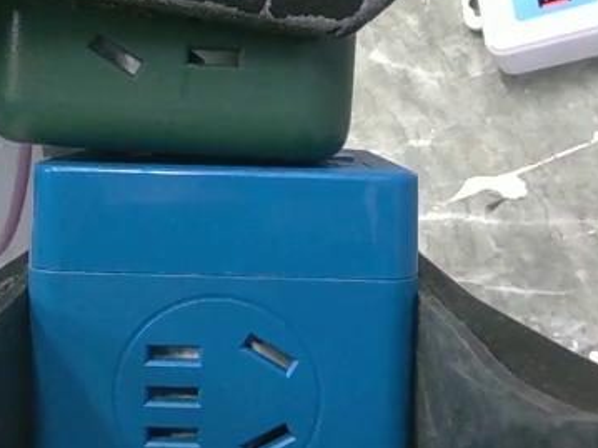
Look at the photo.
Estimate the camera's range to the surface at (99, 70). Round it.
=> ~0.10 metres
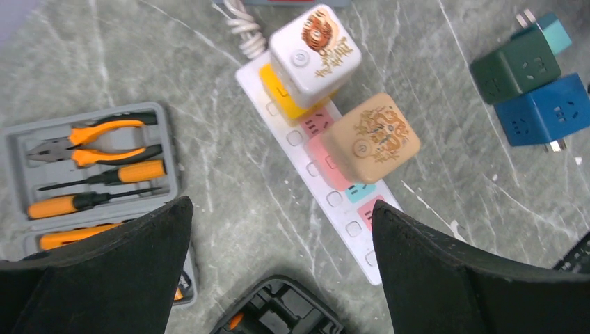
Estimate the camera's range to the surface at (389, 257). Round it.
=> ~0.12 metres
